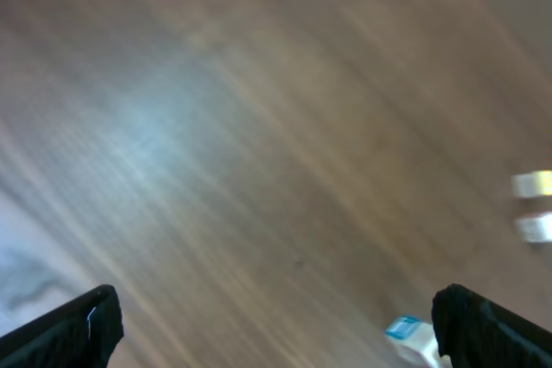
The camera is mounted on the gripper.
<question>Side of the white cube at (542, 226) with respect to the end effector: left or right?</question>
<answer>right</answer>
